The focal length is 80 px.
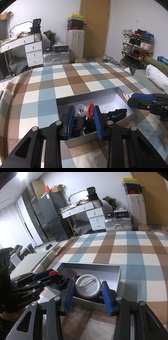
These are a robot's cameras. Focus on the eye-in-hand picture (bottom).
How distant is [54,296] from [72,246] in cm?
32.3

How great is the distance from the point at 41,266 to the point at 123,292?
1.262 feet

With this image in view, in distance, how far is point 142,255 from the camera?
23.8cm

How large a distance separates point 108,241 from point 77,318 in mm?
360

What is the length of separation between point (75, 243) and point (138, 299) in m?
0.452

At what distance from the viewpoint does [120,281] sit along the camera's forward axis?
0.647ft

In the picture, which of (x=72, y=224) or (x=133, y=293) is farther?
(x=72, y=224)

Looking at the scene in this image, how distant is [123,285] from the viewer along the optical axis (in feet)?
0.601

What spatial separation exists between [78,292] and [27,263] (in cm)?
51.5

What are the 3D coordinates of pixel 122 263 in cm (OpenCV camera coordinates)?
(12.8, 2.5, 24.7)

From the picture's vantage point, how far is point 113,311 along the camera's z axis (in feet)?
0.191

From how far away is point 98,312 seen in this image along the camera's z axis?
0.150 meters

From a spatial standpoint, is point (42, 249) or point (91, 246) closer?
point (91, 246)

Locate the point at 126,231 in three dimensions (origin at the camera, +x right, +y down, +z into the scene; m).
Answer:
(0.258, -0.154, 0.429)

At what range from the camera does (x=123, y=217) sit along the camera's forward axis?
105.6 cm

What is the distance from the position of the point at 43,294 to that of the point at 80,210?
161.4cm

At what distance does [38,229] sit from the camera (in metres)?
2.341

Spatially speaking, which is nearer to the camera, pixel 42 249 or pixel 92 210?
pixel 92 210

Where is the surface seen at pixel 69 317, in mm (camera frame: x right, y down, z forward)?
(-39, 153, 157)

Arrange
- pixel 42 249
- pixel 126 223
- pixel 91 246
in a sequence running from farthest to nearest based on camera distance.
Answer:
pixel 42 249, pixel 126 223, pixel 91 246

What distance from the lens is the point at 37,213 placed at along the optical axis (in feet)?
6.245

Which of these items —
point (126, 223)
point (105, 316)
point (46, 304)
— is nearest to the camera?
point (46, 304)

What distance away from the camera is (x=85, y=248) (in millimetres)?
421
